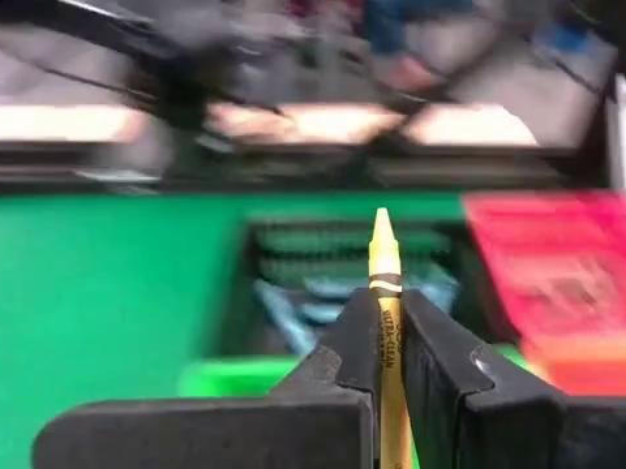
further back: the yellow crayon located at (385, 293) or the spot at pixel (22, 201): spot at pixel (22, 201)
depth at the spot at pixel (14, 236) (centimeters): 36.9
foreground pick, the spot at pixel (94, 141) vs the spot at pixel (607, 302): spot at pixel (607, 302)
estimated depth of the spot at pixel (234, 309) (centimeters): 25.3
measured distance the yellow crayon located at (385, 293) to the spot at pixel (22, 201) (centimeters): 41.6
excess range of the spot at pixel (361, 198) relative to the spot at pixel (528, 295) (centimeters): 11.3
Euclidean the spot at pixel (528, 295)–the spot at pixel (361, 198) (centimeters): 17.1
